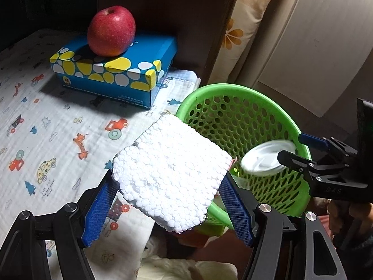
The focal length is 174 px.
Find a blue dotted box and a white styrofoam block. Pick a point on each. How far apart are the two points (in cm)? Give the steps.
Blue dotted box: pixel (116, 70), depth ≈ 25.0 cm
White styrofoam block: pixel (170, 171), depth ≈ 9.9 cm
Offset across the image ≈ 14.0 cm
Depth offset = 25.0 − 9.9 = 15.1 cm
Total distance = √(offset across the image² + depth offset²) = √(14.0² + 15.1²) = 20.6 cm
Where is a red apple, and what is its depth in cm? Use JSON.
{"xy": [111, 31], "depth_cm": 22.1}
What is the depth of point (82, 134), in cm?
27.3
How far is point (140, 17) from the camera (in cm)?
32.6
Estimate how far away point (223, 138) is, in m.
0.419
